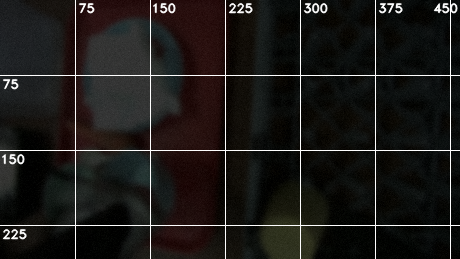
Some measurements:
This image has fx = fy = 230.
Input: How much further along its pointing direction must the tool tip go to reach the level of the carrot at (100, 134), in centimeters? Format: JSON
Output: {"estimate_cm": 26.3}
